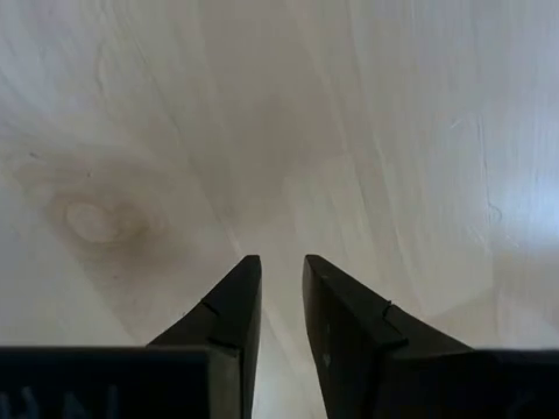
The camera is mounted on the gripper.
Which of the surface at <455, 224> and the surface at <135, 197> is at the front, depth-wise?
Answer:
The surface at <135, 197>.
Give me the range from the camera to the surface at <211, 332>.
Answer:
0.063 m.
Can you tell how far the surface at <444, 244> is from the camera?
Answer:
0.163 m.
